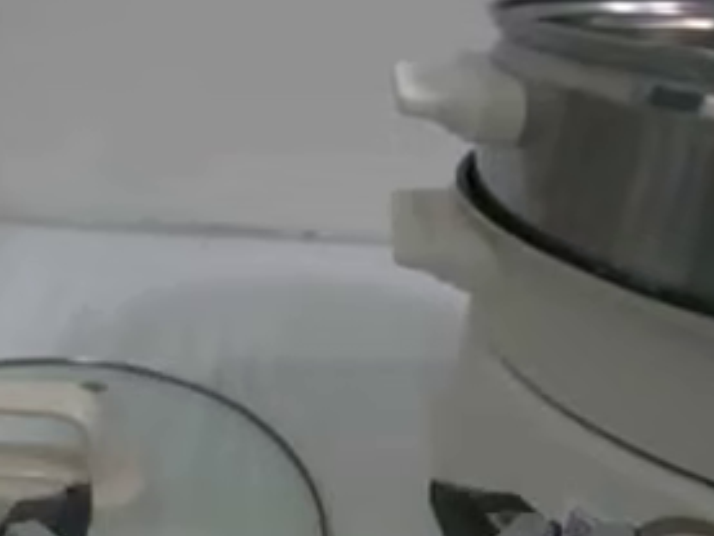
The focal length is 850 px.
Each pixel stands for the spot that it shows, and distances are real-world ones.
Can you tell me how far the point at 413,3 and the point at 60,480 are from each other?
1.535ft

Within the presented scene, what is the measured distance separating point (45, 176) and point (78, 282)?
0.467ft

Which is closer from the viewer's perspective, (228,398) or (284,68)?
(228,398)

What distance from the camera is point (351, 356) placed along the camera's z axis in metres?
0.540

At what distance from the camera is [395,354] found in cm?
54.9

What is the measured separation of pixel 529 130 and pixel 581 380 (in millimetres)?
89

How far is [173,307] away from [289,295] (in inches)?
3.40

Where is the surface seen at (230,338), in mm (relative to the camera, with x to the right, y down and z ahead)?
(-83, 46, 546)

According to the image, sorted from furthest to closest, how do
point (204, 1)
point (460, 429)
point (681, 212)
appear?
point (204, 1), point (460, 429), point (681, 212)

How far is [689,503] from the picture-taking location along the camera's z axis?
0.288 meters

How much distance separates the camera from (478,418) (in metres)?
0.373

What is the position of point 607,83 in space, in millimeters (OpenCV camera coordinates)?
(75, -56, 282)

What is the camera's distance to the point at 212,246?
0.692m

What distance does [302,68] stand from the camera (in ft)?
2.233

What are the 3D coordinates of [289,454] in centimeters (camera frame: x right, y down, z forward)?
(-3.5, 9.4, 42.5)

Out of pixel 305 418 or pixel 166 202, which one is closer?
pixel 305 418

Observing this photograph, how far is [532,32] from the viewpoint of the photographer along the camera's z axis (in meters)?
0.309

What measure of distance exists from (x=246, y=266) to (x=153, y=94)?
0.162 m

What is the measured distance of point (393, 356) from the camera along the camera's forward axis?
1.789 ft

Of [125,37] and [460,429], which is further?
[125,37]

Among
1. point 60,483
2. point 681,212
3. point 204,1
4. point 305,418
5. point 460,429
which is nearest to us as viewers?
point 681,212

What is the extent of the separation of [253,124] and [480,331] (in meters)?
0.380

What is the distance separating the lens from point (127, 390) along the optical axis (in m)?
0.469
